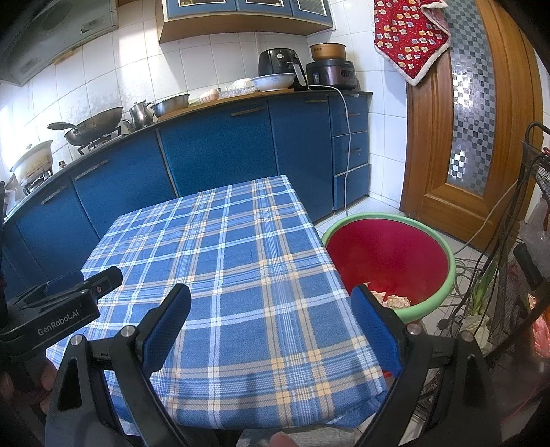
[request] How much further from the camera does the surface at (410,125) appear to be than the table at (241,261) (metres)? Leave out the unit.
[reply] 0.595
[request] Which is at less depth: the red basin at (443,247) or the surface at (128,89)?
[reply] red basin at (443,247)
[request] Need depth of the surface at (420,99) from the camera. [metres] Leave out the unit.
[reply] 0.761
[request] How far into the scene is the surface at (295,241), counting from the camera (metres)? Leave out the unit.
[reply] 0.336
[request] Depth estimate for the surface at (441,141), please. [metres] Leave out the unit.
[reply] 0.788
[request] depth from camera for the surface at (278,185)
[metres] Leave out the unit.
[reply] 0.530
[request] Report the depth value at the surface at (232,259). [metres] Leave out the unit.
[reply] 0.327
